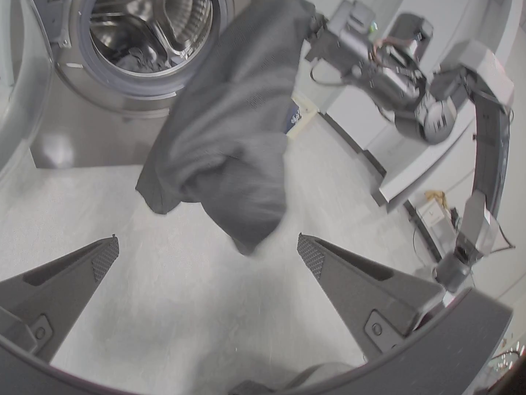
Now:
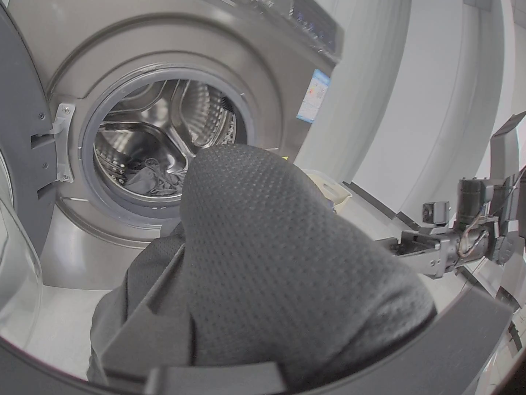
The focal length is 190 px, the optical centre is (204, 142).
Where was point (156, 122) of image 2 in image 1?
[141, 15]
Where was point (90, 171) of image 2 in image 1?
[86, 39]
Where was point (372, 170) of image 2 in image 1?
[347, 106]
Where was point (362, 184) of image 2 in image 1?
[334, 117]
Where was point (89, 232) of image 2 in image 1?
[81, 98]
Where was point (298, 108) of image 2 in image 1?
hidden
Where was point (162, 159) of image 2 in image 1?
[145, 52]
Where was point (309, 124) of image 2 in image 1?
hidden
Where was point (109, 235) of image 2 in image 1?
[98, 103]
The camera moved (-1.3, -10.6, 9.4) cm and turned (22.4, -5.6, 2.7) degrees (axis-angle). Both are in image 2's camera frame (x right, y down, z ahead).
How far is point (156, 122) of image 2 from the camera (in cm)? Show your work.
Same point in image 1: (141, 15)
Lens distortion: too large to triangulate
Depth by eye ≈ 58.9 cm
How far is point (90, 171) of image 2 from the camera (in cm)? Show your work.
Same point in image 1: (86, 39)
Lens distortion: too large to triangulate
Depth by eye ≈ 28.0 cm
